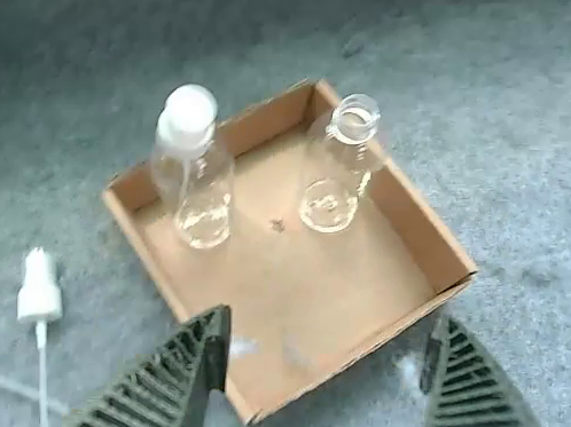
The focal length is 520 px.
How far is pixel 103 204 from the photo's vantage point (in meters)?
0.328

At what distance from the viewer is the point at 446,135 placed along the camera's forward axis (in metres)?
0.370

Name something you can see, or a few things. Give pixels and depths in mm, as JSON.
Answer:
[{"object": "cardboard box", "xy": [287, 283], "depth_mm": 315}, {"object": "capped bottle", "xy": [193, 169], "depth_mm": 240}, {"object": "open-necked bottle", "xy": [338, 161], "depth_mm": 261}]

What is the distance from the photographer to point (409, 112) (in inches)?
14.80

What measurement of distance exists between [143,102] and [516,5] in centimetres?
30.6

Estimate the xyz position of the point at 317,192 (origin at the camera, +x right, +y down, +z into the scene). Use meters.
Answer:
(0.018, -0.012, 0.294)

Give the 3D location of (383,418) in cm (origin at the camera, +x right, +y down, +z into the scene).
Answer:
(5.5, 11.6, 29.1)

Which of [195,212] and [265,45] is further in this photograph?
[265,45]

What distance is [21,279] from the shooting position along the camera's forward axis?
0.999 ft

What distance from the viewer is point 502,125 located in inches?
14.85

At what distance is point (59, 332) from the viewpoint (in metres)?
0.294

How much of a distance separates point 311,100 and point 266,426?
202 mm

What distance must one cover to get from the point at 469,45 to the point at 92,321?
0.336 metres

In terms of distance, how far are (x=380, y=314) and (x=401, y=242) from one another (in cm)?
4.9

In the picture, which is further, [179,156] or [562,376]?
[562,376]

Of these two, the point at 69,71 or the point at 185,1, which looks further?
the point at 185,1

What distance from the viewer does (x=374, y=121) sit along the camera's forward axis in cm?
24.0

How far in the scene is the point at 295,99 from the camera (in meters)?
0.330
